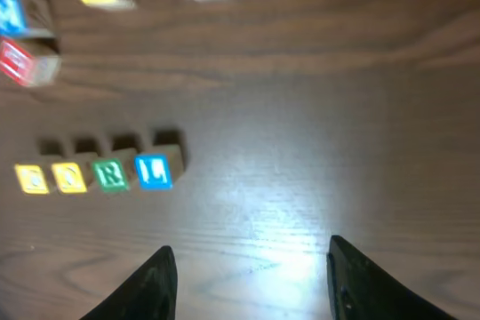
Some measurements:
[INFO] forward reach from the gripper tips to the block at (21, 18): 18.1 centimeters
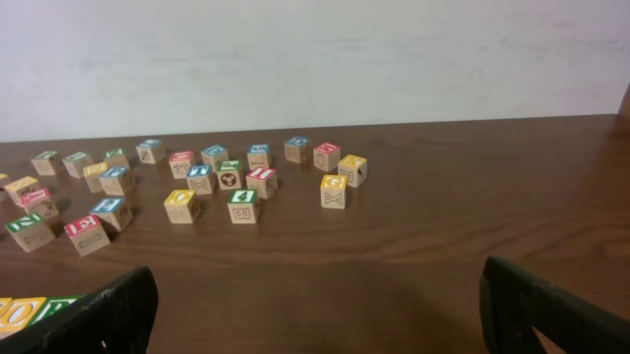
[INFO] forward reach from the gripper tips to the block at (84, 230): 21.2 centimeters
